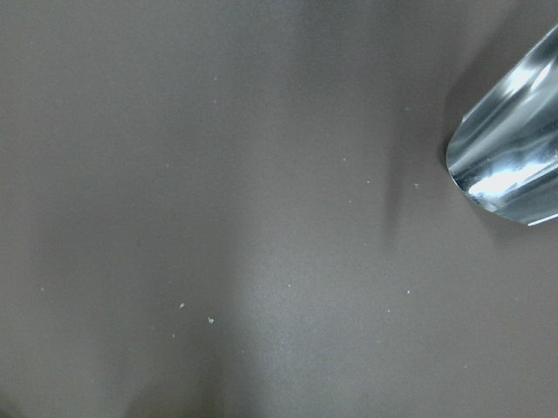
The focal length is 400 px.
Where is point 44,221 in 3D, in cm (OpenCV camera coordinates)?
(-13.7, 0.8, 23.5)

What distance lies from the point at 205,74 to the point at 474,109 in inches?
5.74

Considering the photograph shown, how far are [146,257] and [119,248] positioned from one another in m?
0.017

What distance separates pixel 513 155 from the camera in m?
0.215

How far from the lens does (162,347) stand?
0.248 meters

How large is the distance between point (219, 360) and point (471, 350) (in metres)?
0.155

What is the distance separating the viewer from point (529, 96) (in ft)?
0.687

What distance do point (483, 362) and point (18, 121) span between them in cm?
30.8

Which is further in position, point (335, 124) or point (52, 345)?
point (52, 345)

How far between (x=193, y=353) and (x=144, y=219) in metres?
0.088

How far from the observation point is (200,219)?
0.767 ft

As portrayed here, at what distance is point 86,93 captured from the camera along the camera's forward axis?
0.222 m

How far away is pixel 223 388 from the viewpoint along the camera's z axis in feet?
0.830

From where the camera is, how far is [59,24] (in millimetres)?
215

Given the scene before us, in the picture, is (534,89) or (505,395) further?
(505,395)

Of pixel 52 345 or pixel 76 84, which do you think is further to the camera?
pixel 52 345

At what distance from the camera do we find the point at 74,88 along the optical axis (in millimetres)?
221

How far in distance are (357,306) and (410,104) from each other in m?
0.121

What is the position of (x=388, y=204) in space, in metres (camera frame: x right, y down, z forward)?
(0.062, -0.002, 0.231)

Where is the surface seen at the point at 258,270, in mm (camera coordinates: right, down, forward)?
(-13, 37, 239)

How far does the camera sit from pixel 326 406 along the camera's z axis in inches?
10.00
